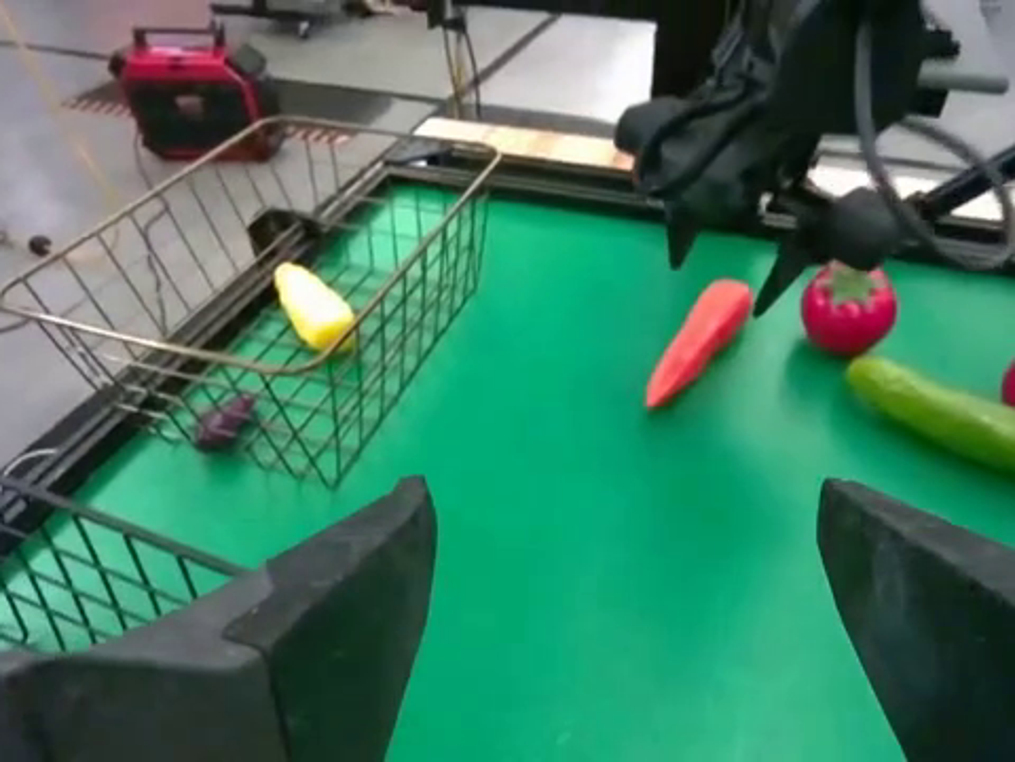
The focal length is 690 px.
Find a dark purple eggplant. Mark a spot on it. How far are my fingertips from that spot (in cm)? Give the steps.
Where the fingertips would meet: at (632, 507), depth ≈ 11.0 cm
Dark purple eggplant: at (220, 424), depth ≈ 46.4 cm
Forward = object depth - fingertip depth = 46.4 - 11.0 = 35.4 cm
Right of the fingertips ≈ -24.7 cm
Down from the fingertips ≈ 0.6 cm
Total distance = sqrt(forward^2 + right^2 + down^2) = sqrt(35.4^2 + (-24.7)^2 + 0.6^2) = 43.2 cm
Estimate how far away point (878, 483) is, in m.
0.438
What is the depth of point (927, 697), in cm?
7.9
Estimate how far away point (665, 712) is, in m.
0.334
